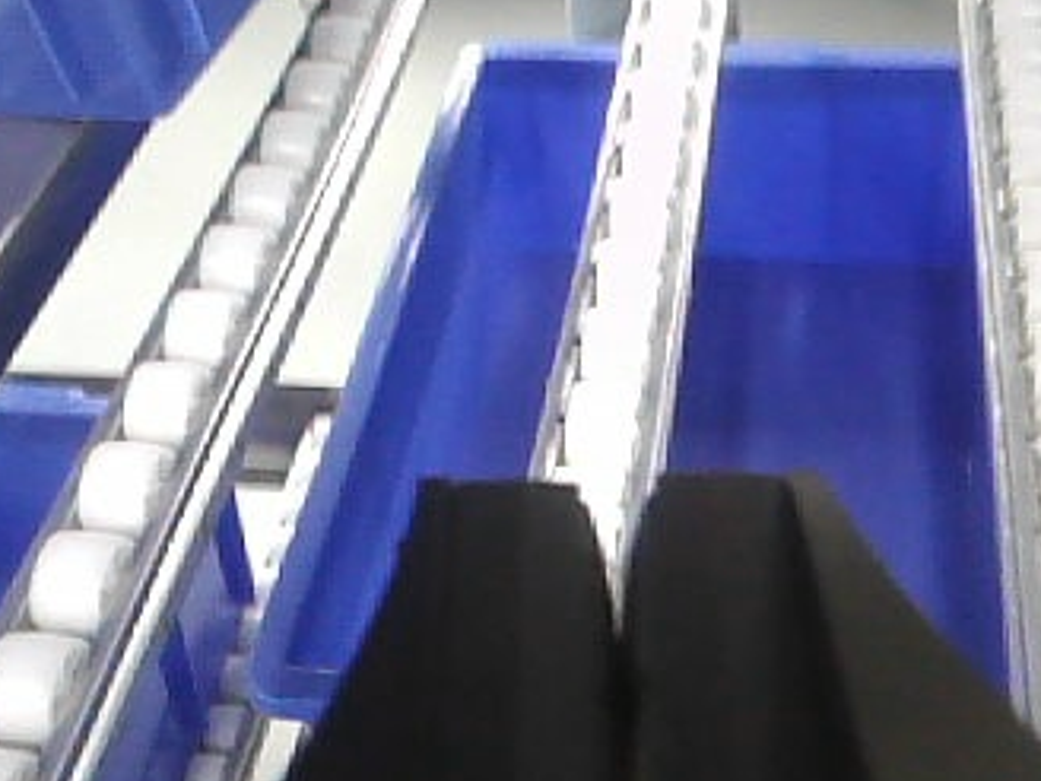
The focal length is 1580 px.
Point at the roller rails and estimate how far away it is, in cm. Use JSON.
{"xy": [664, 87], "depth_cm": 65.2}
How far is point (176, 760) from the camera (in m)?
0.972
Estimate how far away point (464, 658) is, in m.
0.095
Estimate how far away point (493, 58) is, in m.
1.029
